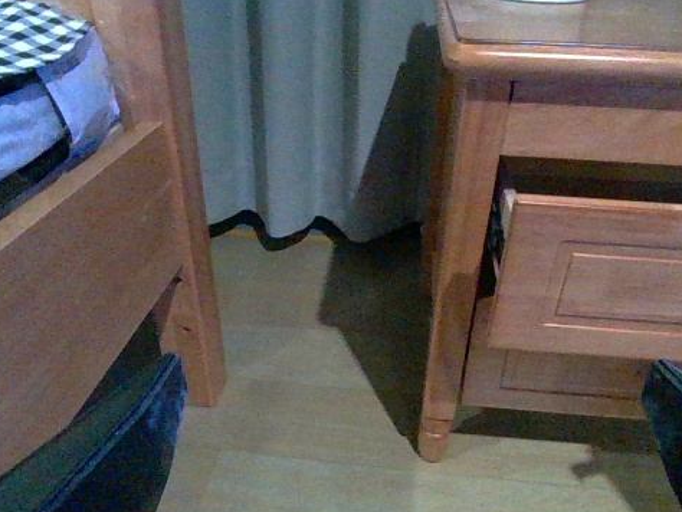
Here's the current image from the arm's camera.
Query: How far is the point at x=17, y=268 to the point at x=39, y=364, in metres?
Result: 0.070 m.
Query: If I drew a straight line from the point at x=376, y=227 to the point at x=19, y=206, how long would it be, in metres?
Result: 0.707 m.
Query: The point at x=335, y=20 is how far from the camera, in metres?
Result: 0.880 m.
